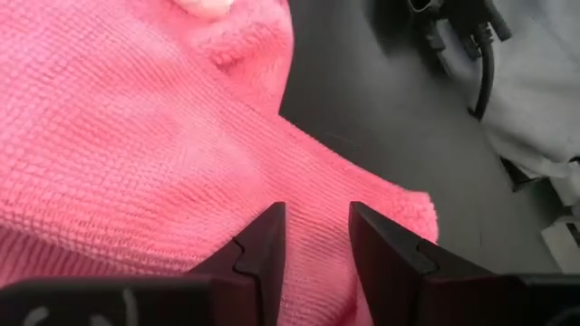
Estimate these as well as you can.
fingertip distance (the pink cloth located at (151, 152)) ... 6 centimeters
